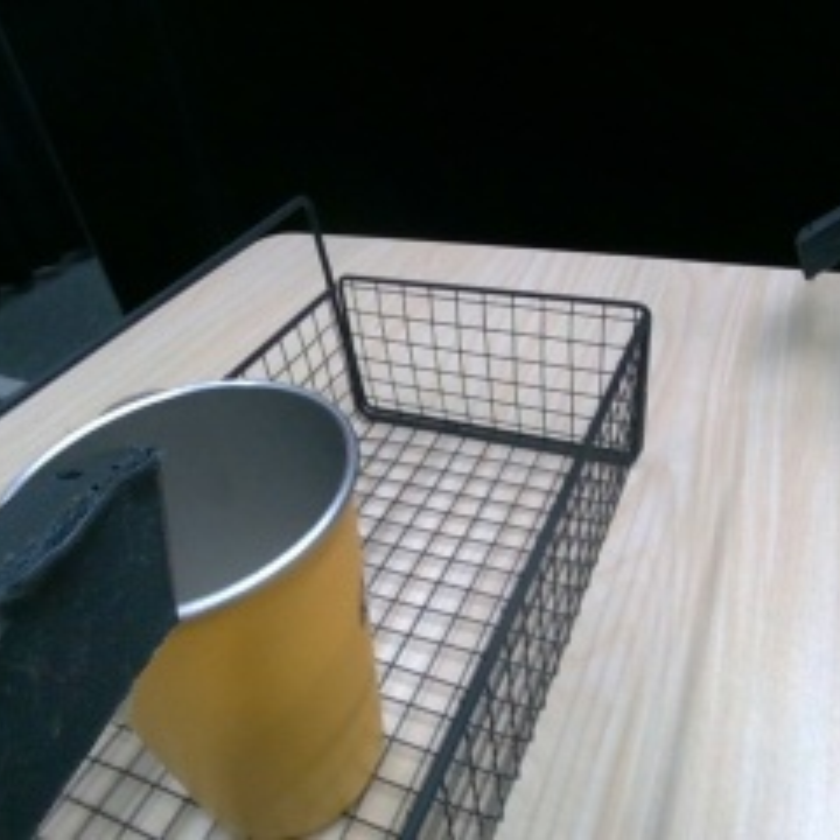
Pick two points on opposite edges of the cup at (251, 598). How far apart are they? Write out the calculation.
True span ≈ 13.1 cm
Opposite edges: (146, 397), (356, 798)
Span in the image = √((356 − 146)² + (798 − 397)²) = 453 px
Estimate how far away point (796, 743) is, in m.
0.232
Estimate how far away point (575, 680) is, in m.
0.259
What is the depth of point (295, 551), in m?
0.154
